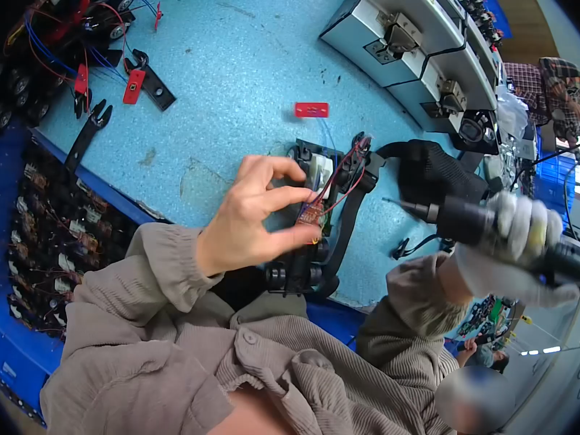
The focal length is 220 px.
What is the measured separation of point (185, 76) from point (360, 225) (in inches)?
12.48

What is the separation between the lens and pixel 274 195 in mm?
197

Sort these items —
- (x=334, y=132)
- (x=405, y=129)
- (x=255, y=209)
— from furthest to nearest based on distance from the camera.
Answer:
1. (x=405, y=129)
2. (x=334, y=132)
3. (x=255, y=209)

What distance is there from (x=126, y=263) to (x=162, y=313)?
0.095 meters

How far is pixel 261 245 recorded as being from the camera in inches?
8.06

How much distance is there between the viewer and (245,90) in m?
0.224

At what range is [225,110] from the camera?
8.79 inches

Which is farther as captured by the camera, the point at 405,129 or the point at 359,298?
the point at 359,298

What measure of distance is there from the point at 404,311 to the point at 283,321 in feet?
0.598

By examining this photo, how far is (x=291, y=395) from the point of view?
0.137 metres

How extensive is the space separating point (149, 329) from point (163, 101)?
29.5cm

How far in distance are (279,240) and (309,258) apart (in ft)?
0.275

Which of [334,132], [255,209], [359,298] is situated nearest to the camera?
[255,209]

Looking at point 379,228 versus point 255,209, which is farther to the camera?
point 379,228

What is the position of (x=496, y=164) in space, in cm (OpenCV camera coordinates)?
(60.2, -15.9, 42.7)

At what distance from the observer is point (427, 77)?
21.9 cm

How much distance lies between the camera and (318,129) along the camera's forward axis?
27.0 centimetres

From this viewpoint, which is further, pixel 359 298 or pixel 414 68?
pixel 359 298

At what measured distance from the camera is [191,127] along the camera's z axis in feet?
0.704

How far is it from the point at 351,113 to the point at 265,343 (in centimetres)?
32.1

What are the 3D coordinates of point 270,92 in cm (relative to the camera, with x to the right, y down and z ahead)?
(-2.4, -14.8, 23.5)

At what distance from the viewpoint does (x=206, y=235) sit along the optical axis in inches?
8.01

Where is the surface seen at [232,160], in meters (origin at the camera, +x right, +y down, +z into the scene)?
(-0.065, -0.065, 0.243)
